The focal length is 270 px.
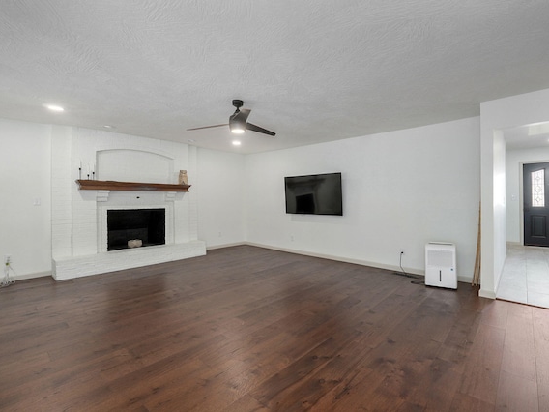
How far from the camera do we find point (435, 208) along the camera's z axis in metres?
4.50

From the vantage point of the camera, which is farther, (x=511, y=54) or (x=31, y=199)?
(x=31, y=199)

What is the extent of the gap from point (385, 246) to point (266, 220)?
3.34 metres

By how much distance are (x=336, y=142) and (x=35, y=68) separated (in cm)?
479

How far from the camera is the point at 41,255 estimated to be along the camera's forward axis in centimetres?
495

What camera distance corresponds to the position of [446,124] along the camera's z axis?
4.35m

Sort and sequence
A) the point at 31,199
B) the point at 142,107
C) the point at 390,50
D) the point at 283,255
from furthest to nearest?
the point at 283,255 → the point at 31,199 → the point at 142,107 → the point at 390,50

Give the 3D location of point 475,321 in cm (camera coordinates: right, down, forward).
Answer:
(218, 125, 284)

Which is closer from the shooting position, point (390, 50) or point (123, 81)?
point (390, 50)

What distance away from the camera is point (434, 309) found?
3180 mm

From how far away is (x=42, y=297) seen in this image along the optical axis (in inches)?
154

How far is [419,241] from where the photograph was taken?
15.4 feet

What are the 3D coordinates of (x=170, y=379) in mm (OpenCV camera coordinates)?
(-769, 1293, 2070)

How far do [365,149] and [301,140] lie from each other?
54.9 inches

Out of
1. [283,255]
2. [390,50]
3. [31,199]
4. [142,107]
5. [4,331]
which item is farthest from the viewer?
[283,255]

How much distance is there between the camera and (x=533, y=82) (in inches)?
111

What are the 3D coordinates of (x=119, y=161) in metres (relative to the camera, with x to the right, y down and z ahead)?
(-3.16, -0.90, 5.75)

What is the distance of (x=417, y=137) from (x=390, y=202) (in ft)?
4.06

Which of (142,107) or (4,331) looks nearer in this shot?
(4,331)

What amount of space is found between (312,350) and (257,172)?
5.75m

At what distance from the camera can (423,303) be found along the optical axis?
340 centimetres

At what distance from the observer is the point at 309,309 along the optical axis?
10.8 ft

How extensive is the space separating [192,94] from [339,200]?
11.6 ft
